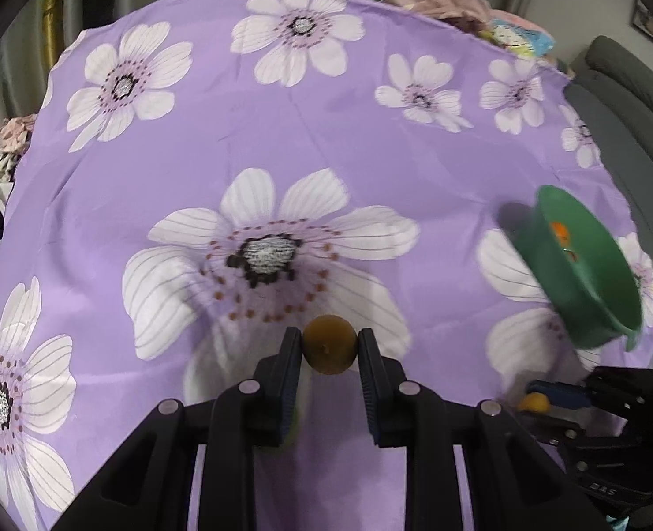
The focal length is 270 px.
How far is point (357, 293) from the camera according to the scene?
0.199 m

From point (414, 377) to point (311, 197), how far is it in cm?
18.2

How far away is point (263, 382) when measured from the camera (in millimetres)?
83

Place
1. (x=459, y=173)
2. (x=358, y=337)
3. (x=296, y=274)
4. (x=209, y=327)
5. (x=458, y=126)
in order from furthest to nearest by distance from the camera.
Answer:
(x=458, y=126) → (x=459, y=173) → (x=296, y=274) → (x=209, y=327) → (x=358, y=337)

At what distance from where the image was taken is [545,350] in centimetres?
17.1

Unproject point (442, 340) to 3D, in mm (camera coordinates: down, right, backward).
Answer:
(58, 90, -190)

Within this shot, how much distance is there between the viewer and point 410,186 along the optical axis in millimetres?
284

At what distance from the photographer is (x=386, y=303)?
0.661 feet

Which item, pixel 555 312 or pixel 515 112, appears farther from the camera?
pixel 515 112

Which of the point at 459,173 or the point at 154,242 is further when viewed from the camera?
the point at 459,173

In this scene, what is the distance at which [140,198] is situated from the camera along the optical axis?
223 millimetres

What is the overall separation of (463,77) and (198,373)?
72.7 centimetres

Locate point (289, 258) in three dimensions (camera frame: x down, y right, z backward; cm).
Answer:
(-0.4, -2.5, -18.1)

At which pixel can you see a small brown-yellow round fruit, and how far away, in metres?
[329,343], 0.109 metres

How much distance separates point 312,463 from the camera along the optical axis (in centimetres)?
12.9

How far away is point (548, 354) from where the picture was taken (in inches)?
6.63

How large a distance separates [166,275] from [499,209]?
0.368 meters

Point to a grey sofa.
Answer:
[618,85]

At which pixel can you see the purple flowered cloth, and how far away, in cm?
[287, 147], 29.5 cm

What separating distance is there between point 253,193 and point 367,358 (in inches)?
7.87
